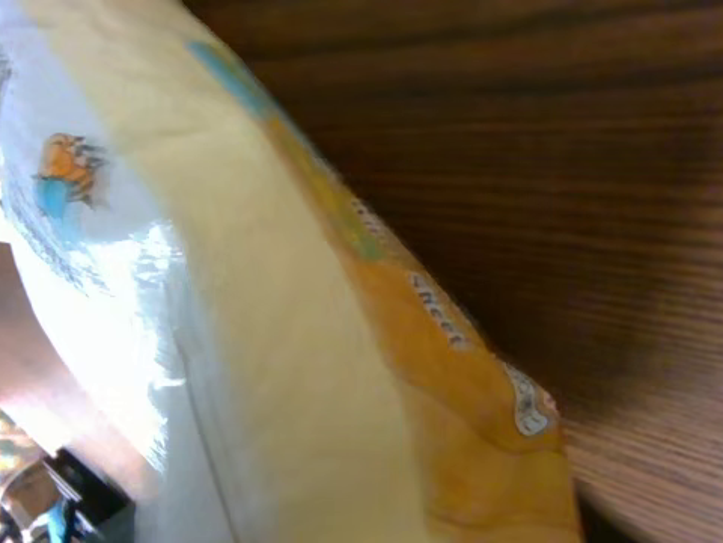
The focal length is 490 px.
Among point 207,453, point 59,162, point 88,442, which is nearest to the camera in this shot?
point 207,453

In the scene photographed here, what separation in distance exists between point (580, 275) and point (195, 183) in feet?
0.217

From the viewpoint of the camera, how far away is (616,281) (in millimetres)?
81

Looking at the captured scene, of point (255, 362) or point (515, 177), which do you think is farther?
point (515, 177)

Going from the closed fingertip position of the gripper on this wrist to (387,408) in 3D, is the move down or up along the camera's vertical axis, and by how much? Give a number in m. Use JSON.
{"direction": "up", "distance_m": 0.017}

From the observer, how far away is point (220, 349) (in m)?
0.064

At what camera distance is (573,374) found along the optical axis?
94mm

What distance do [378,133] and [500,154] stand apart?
0.027m

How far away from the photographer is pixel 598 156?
7.5 centimetres

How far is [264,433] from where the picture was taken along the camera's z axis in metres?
0.060

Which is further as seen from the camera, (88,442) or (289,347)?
(88,442)

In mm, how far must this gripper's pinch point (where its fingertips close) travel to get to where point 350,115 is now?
68

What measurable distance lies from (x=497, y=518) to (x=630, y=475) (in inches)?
1.87

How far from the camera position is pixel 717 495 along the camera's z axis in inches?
3.37

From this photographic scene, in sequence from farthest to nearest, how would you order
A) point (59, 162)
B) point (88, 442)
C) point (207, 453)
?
point (88, 442)
point (59, 162)
point (207, 453)

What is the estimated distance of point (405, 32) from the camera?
86 mm

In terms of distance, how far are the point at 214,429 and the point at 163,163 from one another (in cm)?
4.1

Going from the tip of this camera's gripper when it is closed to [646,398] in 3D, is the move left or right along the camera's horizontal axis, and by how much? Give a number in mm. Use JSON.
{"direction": "right", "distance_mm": 50}

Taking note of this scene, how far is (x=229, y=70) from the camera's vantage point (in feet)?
0.314

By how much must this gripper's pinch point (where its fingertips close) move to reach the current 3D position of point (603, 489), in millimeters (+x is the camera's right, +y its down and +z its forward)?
(49, 11, 6)

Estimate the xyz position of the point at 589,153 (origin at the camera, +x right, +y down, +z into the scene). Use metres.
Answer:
(0.036, -0.019, 0.076)

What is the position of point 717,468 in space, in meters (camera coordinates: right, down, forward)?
(0.062, 0.034, 0.083)

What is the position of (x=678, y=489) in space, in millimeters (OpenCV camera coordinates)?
(60, 41, 90)

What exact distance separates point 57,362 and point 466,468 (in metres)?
0.389

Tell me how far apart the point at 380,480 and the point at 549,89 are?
0.062 metres

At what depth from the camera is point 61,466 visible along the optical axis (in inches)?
19.85
